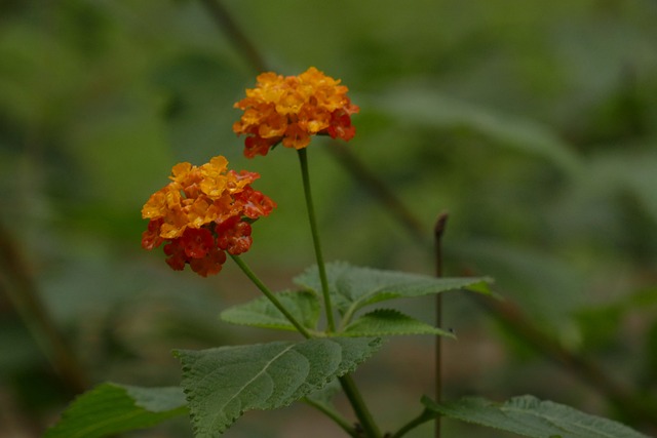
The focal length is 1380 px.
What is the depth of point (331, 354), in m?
0.291
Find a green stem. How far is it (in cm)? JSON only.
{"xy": [315, 238], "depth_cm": 30.4}
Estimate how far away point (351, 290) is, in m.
0.333
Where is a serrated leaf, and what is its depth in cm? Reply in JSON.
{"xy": [379, 285], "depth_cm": 33.3}
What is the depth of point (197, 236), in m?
0.291
